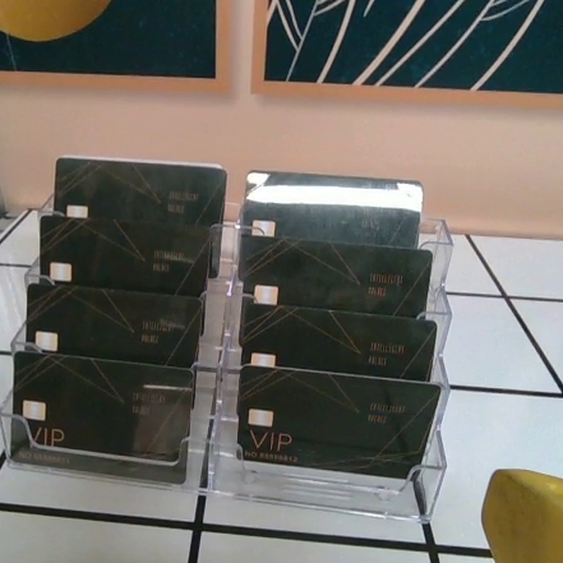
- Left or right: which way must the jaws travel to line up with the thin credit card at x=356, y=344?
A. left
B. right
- B.
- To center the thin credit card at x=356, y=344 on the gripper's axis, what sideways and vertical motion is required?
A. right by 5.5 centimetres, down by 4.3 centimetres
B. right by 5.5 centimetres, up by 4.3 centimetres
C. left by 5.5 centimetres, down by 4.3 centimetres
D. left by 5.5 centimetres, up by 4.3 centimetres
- A.
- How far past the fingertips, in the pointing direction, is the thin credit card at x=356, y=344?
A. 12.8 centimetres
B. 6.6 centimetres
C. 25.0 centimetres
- A.
